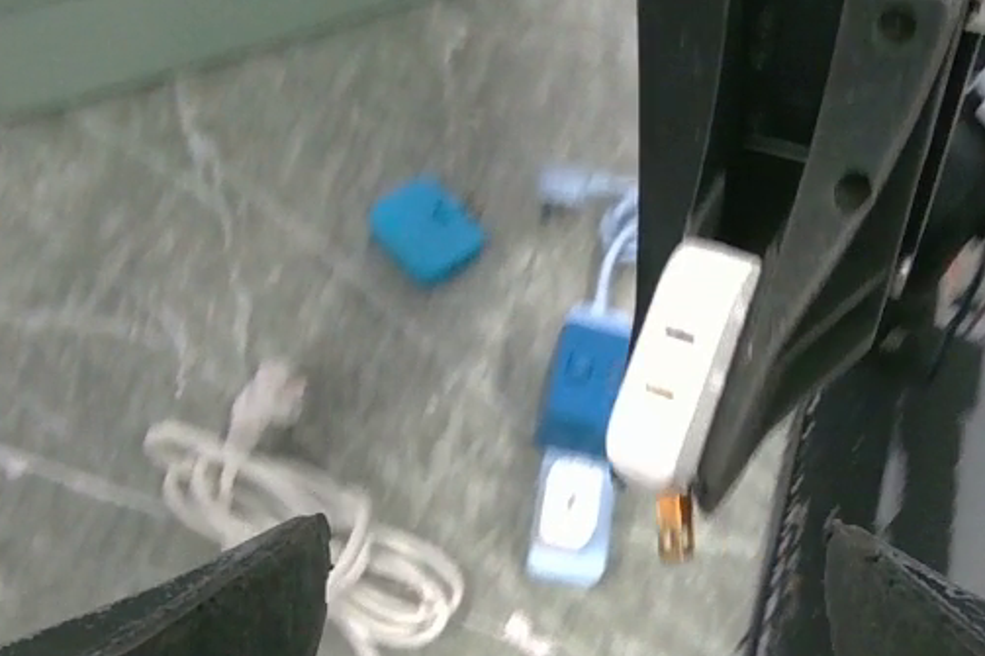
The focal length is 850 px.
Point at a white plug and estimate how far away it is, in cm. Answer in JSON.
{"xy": [672, 382], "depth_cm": 18.0}
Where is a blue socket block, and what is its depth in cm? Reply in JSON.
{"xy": [425, 230], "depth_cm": 55.1}
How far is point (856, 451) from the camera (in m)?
0.576
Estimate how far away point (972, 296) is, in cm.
63.2
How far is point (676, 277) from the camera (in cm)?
18.6
